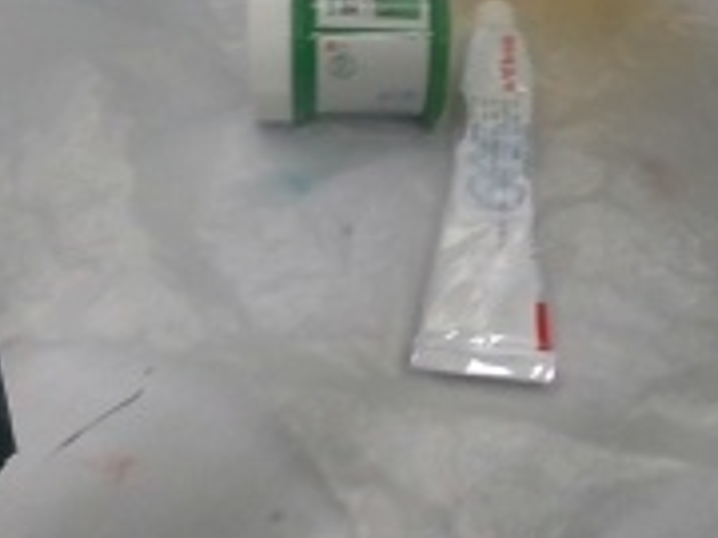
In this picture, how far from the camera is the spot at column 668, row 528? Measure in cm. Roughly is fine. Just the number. 19
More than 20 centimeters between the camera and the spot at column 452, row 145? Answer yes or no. yes
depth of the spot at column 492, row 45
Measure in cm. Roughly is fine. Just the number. 26
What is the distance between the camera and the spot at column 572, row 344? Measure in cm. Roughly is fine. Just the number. 22
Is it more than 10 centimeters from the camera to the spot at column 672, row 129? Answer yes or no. yes
